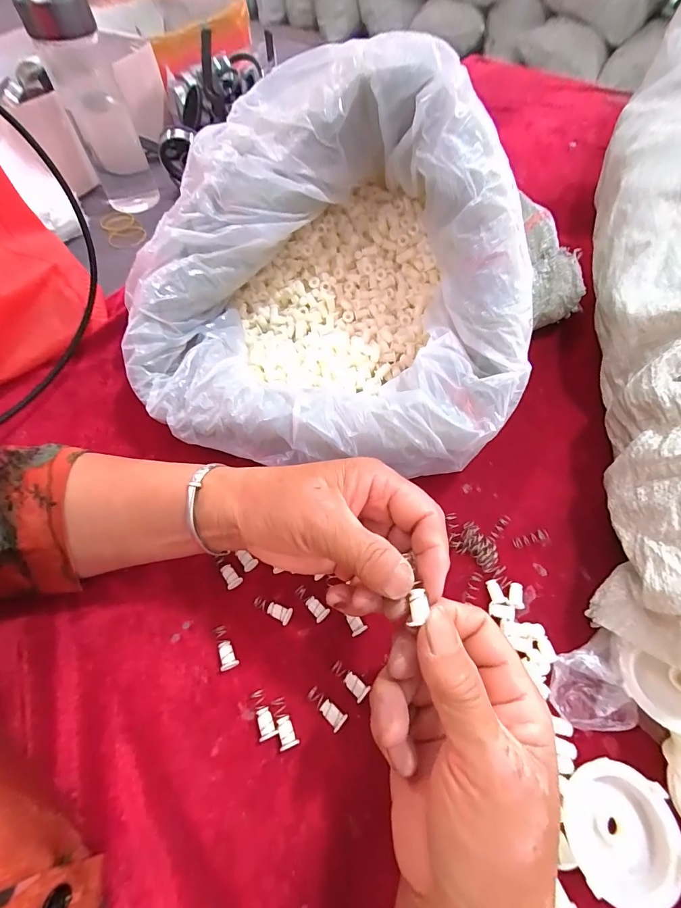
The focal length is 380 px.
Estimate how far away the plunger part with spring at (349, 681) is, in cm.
24.0
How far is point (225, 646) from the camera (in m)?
0.246
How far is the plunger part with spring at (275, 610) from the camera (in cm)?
26.3
